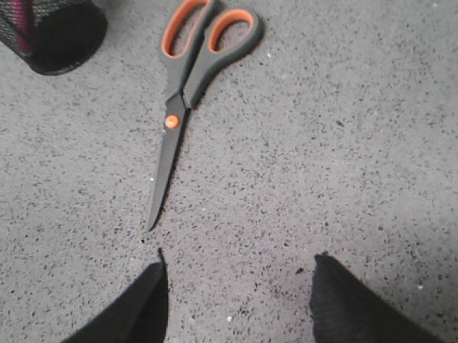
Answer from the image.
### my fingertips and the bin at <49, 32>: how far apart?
approximately 11.7 inches

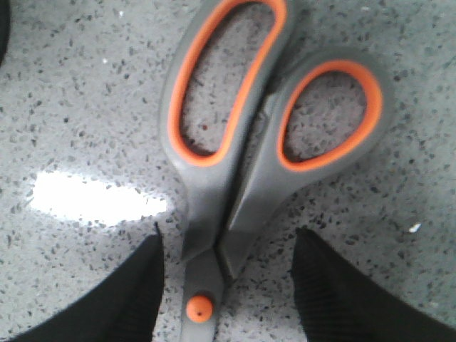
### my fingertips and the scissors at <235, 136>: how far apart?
approximately 1.7 inches

